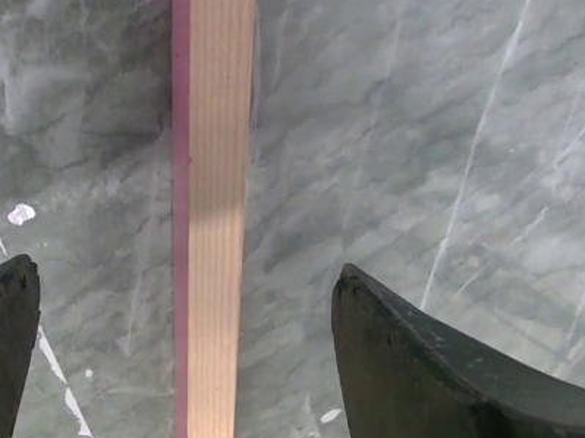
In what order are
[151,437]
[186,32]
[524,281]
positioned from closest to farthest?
[186,32]
[151,437]
[524,281]

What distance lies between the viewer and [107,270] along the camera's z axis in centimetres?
18.3

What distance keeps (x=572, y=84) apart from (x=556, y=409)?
0.560ft

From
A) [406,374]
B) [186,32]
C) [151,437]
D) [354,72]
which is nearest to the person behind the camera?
[406,374]

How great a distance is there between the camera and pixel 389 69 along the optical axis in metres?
0.187

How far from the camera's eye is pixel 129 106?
0.533 ft

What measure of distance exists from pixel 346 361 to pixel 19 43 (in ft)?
0.346

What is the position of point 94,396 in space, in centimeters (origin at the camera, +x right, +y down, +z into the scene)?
(-6.5, 5.8, 20.3)

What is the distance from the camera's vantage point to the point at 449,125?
0.204 m

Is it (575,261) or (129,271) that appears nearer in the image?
(129,271)

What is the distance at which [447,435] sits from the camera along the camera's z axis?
80 millimetres

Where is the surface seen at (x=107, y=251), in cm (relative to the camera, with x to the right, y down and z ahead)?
(-5.4, 0.9, 18.0)

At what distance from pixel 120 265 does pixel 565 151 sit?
0.154 meters

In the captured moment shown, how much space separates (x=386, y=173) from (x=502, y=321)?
3.62 inches

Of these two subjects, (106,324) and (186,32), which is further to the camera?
(106,324)

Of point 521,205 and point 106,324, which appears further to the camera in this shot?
point 521,205

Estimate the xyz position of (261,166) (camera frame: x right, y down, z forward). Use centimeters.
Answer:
(-1.0, -1.6, 18.6)

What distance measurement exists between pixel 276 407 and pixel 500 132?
0.124 m

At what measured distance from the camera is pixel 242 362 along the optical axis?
22.0cm

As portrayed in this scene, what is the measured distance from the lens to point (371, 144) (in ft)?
0.647

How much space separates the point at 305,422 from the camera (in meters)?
0.246

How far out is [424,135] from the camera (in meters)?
0.203

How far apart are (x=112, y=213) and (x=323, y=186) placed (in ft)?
0.213
